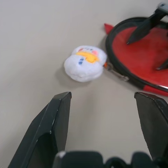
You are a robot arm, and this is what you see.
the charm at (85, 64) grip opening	5.4 centimetres
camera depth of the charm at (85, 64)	18.6 centimetres
